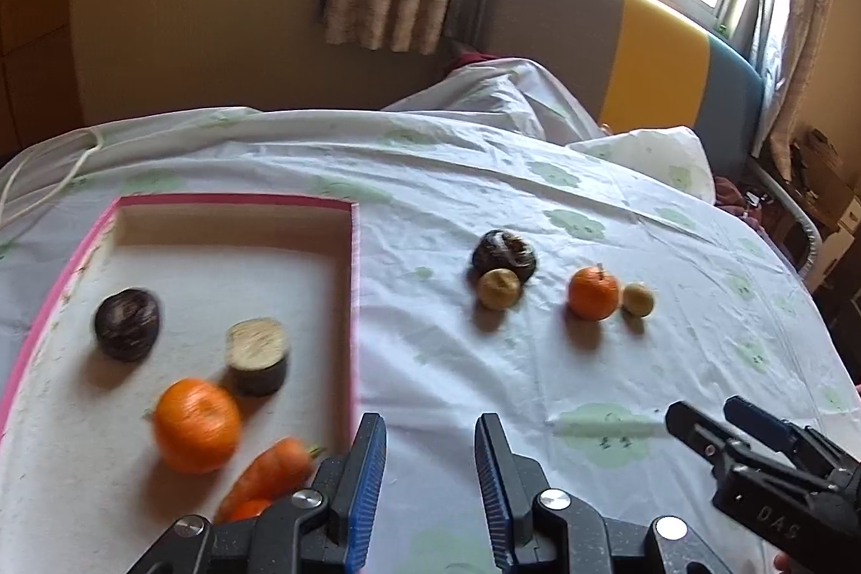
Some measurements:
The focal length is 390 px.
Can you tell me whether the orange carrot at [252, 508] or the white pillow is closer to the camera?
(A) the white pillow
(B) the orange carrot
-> (B)
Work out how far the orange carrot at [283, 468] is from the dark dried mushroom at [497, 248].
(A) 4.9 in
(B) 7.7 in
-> (B)
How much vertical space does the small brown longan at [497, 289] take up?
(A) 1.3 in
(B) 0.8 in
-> (B)
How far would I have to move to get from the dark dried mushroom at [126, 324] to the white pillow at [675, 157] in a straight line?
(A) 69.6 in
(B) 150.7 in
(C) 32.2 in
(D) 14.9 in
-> (C)
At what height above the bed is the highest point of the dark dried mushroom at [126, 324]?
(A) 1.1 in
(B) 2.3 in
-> (A)
